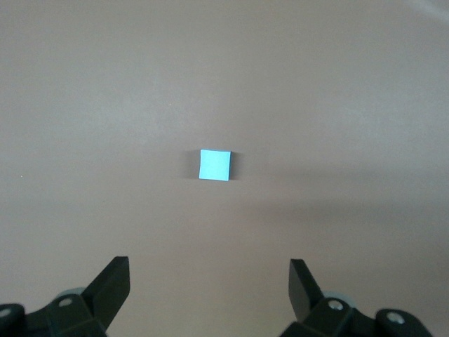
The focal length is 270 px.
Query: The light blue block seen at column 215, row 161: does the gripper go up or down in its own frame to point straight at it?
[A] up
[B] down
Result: [A]
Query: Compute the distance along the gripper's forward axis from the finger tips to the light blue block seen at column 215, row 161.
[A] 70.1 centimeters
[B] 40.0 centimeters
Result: [B]
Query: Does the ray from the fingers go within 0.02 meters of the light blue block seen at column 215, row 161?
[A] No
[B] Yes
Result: [A]
